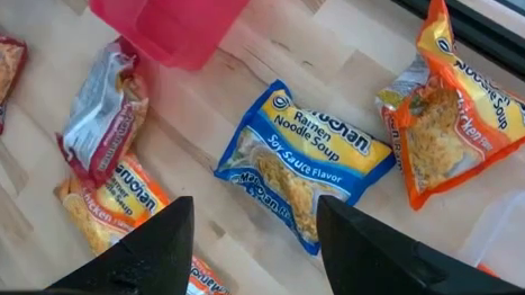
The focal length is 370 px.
Along where the gripper points, the separation between its tips and the orange packet seen at x=112, y=209 is 25 cm.
From the hand's current position, the orange packet seen at x=112, y=209 is to the left.
